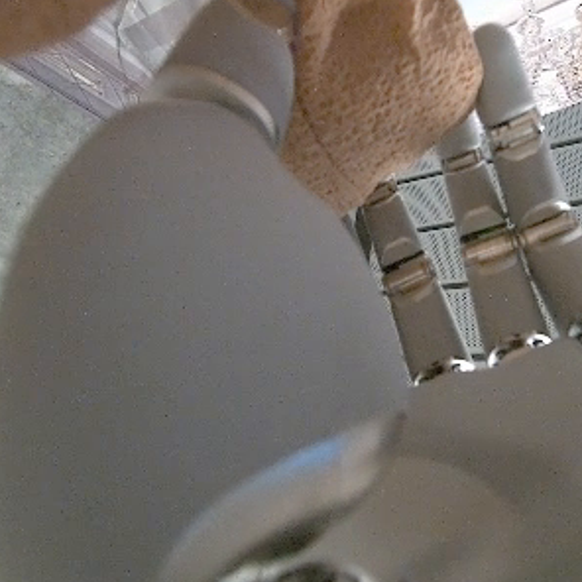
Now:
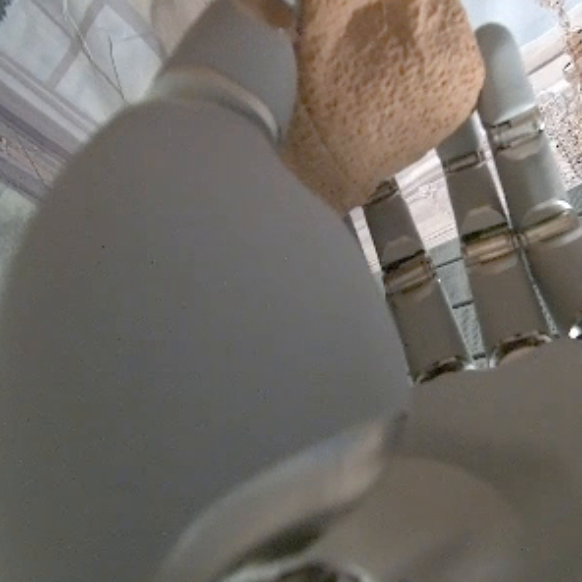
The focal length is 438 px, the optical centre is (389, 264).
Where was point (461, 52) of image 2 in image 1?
moved
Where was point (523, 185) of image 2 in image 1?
moved
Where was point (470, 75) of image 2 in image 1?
moved
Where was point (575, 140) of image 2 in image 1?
[574, 71]
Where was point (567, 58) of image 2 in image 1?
out of view
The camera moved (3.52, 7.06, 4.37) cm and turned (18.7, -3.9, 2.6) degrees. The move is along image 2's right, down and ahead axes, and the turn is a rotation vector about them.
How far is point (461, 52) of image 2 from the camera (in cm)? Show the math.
Match in image 1: it moved, so can't triangulate
Depth by eye ≈ 11.1 cm
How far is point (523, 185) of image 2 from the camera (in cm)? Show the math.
Match in image 1: it moved, so can't triangulate
Depth by eye ≈ 11.8 cm
